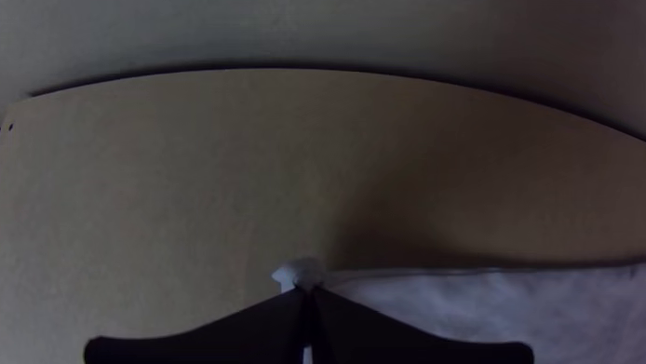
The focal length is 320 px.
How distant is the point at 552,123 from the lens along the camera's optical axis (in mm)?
182

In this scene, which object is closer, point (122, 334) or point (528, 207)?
point (122, 334)

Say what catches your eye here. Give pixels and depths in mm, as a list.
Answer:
- t-shirt [534, 317]: 143 mm

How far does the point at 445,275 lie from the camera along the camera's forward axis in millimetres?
147

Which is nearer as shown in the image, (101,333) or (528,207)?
(101,333)

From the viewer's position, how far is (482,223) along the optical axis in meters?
0.164

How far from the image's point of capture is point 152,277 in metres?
0.150

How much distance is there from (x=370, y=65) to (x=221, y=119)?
0.102 metres

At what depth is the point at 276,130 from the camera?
0.572ft

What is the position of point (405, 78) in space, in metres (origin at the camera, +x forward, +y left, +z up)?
(0.185, -0.050, 0.064)

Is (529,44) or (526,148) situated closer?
(529,44)

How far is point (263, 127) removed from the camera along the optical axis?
0.575 ft

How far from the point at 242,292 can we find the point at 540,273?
166mm

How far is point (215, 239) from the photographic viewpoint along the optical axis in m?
0.157

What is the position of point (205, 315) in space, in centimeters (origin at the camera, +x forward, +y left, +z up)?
(14.5, 5.9, -6.7)

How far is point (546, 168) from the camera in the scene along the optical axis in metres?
0.174

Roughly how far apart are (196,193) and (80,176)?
0.093m

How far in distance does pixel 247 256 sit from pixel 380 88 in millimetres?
120
